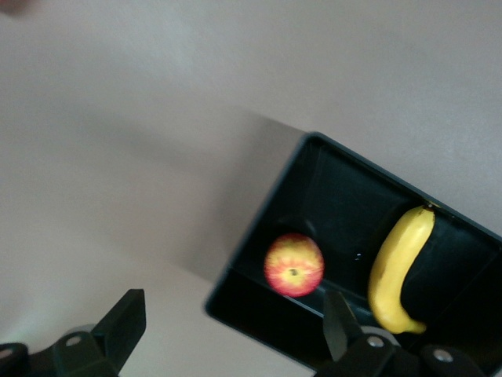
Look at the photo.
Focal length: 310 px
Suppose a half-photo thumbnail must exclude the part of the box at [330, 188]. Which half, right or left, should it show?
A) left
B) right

A

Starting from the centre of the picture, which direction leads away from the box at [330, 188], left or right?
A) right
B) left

B

